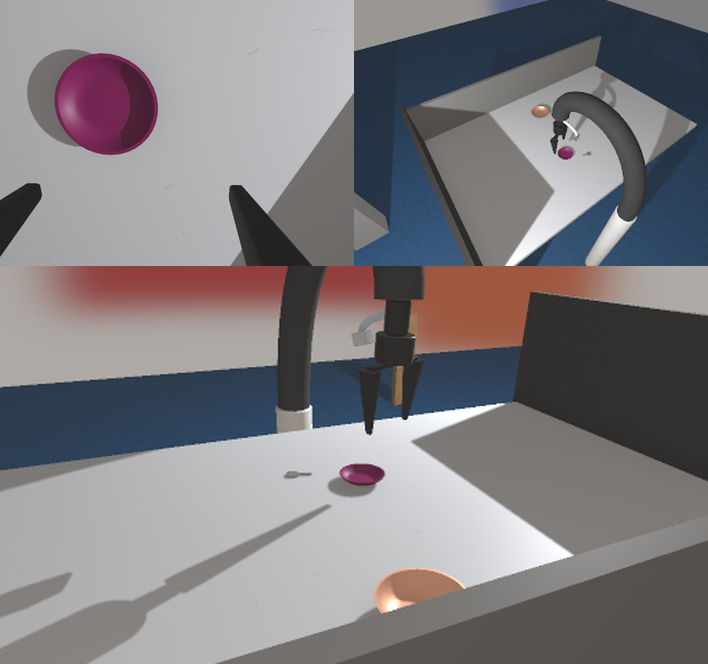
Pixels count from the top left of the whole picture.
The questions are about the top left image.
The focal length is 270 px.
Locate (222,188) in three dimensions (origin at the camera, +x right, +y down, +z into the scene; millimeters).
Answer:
(44, 53, 260)

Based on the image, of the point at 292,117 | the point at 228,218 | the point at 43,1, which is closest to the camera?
the point at 43,1

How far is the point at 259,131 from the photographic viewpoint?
0.791ft

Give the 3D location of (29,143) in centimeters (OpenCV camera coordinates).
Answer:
(-13.5, 1.0, 24.8)

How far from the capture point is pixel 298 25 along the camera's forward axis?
0.21 m

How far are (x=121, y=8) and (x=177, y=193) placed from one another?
170 mm

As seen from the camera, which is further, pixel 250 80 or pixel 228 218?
pixel 228 218

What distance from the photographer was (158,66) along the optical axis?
22.4cm

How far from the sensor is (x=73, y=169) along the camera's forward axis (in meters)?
0.26

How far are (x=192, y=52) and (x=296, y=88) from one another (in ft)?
0.30

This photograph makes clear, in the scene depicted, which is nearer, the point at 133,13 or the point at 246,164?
the point at 133,13

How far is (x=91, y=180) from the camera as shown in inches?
10.18

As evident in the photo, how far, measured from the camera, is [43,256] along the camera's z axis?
0.945 feet

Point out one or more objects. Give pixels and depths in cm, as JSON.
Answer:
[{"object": "bowl", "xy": [106, 103], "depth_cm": 23.1}]

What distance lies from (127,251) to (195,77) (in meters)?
0.19

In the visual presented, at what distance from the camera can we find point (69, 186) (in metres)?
0.26

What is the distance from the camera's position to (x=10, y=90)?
9.14 inches

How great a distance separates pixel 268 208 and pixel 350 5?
18.7 cm
